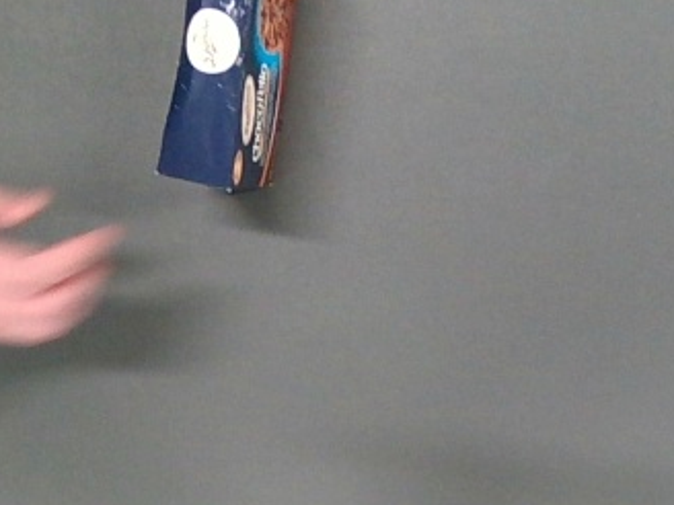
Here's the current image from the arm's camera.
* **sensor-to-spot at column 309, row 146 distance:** 21 inches.
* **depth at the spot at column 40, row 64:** 21 inches.
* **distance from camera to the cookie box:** 17 inches.
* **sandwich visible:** No.
